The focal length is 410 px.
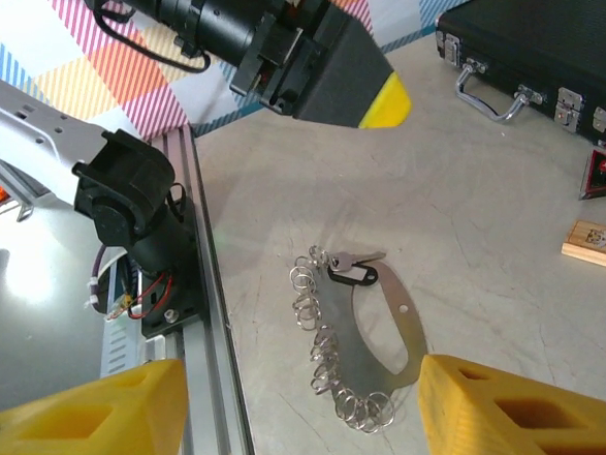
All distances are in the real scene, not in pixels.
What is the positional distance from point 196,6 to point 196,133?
20.75 inches

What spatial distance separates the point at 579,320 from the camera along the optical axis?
29.4 centimetres

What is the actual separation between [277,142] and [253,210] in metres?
0.13

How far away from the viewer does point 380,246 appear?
392 millimetres

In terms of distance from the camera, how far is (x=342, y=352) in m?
0.33

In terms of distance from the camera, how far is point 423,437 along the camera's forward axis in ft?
0.89

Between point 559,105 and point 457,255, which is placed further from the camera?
point 559,105

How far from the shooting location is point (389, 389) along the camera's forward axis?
0.984 ft

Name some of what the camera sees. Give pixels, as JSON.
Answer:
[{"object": "keyring", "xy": [351, 274]}]

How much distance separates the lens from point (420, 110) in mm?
523

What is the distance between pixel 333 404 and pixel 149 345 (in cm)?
19.5

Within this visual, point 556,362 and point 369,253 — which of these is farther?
point 369,253

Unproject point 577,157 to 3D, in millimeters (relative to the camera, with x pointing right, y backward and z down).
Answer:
(266, -395, -67)

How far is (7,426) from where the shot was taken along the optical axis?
6.4 cm

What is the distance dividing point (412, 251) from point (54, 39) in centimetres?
56.9

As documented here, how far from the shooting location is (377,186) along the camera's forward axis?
451mm

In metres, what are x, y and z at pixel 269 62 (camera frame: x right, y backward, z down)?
(-0.017, -0.207, -0.084)

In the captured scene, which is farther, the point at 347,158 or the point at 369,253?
the point at 347,158
